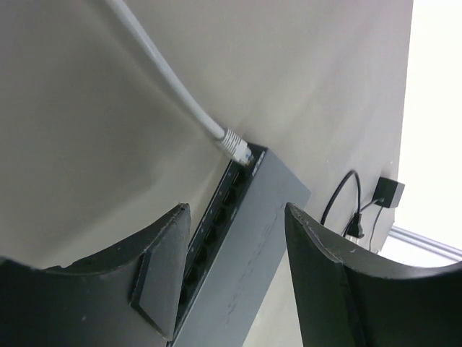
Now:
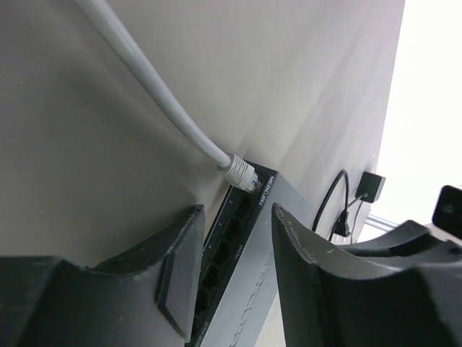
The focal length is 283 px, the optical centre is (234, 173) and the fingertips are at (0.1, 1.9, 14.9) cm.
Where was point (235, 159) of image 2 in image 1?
[229, 132]
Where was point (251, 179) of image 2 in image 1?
[245, 153]
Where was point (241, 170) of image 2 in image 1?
[234, 142]
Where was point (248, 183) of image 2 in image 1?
[242, 155]
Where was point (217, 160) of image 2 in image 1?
[212, 130]
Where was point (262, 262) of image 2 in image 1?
[258, 231]
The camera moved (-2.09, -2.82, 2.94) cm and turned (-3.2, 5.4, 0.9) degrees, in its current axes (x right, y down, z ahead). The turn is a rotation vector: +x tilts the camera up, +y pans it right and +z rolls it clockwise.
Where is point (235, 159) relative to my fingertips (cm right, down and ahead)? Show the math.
Match in image 1: (229, 132)
Lens distortion: small
Corrected for the turn = (229, 132) rotated by (3.2, -5.4, -0.9) degrees = (201, 116)
Disparity in y = 116 − 159 = -43 px
Pixels from centre = 116 − 173 = -57 px
Depth = (focal length × move down − pixels from centre × move ahead) ÷ disparity = (283 × (-2.82) − (-57) × 2.94) ÷ (-43) = (-798.06 − (-167.58)) ÷ (-43) = -630.48 ÷ (-43) = 14.7 cm
Right of the camera = (x − centre x) × depth ÷ focal length = (235 − 234) × 14.7 ÷ 283 = 0.1 cm
Down from the camera = (y − centre y) × depth ÷ focal length = (159 − 173) × 14.7 ÷ 283 = -0.7 cm
Offset = (right, down, depth) − fingertips = (0.1, -0.7, 14.7) − (0.1, 1.9, 14.9) = (0.0, -2.6, -0.2) cm
Between the fingers? no
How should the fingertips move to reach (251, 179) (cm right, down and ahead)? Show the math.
Match in image 1: (245, 153)
Lens distortion: small
Corrected for the turn = (245, 153) rotated by (3.2, -5.4, -0.9) degrees = (218, 137)
Disparity in y = 137 − 179 = -42 px
Pixels from centre = 137 − 173 = -36 px
Depth = (focal length × move down − pixels from centre × move ahead) ÷ disparity = (283 × (-2.82) − (-36) × 2.94) ÷ (-42) = (-798.06 − (-105.84)) ÷ (-42) = -692.22 ÷ (-42) = 16.5 cm
Right of the camera = (x − centre x) × depth ÷ focal length = (251 − 234) × 16.5 ÷ 283 = 1.0 cm
Down from the camera = (y − centre y) × depth ÷ focal length = (179 − 173) × 16.5 ÷ 283 = 0.3 cm
Offset = (right, down, depth) − fingertips = (1.0, 0.3, 16.5) − (0.1, 1.9, 14.9) = (0.9, -1.6, 1.6) cm
Between the fingers? no
